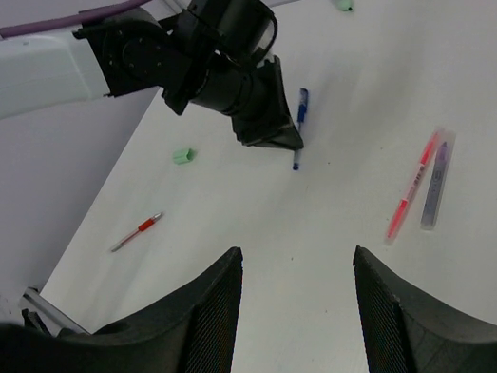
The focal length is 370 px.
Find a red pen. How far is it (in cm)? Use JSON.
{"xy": [402, 208], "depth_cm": 41.1}
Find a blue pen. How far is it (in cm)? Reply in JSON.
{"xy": [302, 107], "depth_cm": 56.6}
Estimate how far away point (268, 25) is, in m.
0.354
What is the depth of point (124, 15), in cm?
31.2
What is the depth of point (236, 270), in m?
0.129
